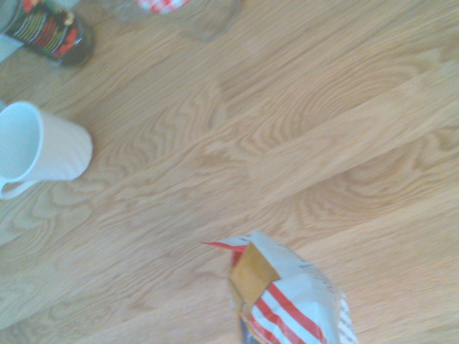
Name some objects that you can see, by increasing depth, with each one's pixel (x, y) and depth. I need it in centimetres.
clear glass jar: [207, 20], 43.5 cm
dark glass jar: [49, 29], 47.7 cm
white mug: [36, 145], 49.2 cm

